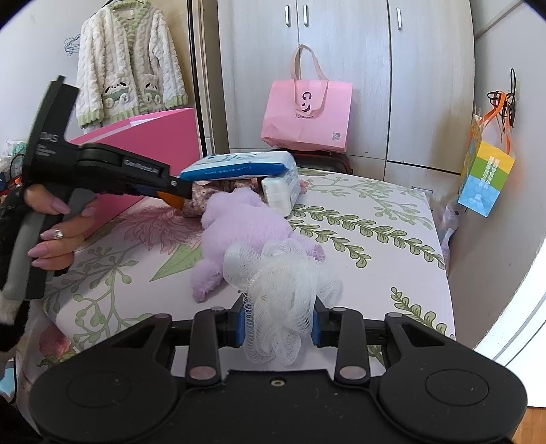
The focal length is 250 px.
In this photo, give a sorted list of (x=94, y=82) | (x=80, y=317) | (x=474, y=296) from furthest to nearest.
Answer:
1. (x=94, y=82)
2. (x=474, y=296)
3. (x=80, y=317)

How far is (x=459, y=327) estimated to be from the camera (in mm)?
635

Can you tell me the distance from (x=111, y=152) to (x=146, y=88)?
1.102 m

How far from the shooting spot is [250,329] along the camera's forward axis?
0.389ft

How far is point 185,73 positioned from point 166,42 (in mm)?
219

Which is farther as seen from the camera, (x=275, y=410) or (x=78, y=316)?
(x=78, y=316)

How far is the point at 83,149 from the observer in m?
0.143

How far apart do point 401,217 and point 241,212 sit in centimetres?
19.0

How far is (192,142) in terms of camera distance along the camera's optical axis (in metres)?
0.417

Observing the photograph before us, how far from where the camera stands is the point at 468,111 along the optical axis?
2.188ft

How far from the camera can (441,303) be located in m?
0.167

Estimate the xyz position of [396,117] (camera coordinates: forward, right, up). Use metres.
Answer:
(0.807, 0.453, 0.473)

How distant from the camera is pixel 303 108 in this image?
2.668 feet

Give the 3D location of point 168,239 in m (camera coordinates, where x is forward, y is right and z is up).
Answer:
(0.249, -0.113, 0.002)

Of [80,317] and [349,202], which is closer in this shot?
[80,317]

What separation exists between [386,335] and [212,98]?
1.365 metres

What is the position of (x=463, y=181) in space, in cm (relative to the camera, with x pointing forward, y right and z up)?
(55.0, 51.4, 16.6)

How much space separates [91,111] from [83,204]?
0.943 m

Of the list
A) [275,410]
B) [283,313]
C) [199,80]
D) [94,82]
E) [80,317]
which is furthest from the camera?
[199,80]

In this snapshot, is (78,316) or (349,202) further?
(349,202)

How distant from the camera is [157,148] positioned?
0.342 meters

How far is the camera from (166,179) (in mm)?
204

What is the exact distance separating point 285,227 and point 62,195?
0.618ft
